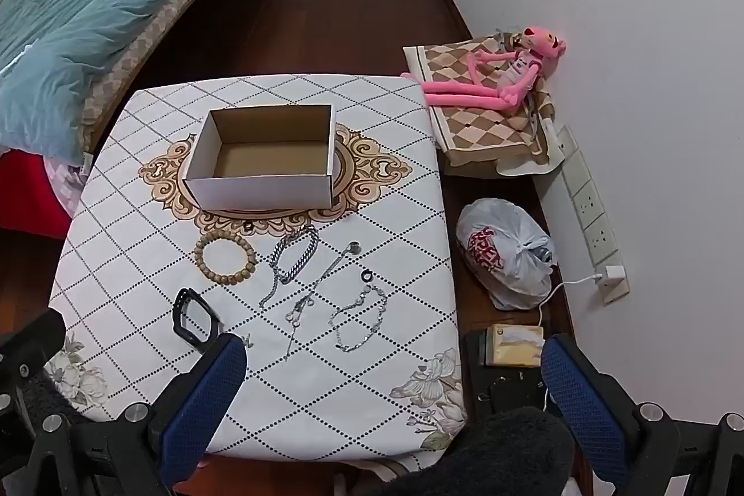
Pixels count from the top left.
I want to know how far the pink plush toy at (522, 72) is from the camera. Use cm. 82
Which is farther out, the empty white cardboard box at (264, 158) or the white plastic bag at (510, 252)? white plastic bag
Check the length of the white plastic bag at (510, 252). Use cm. 32
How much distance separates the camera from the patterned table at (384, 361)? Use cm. 37
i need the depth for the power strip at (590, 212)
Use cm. 72
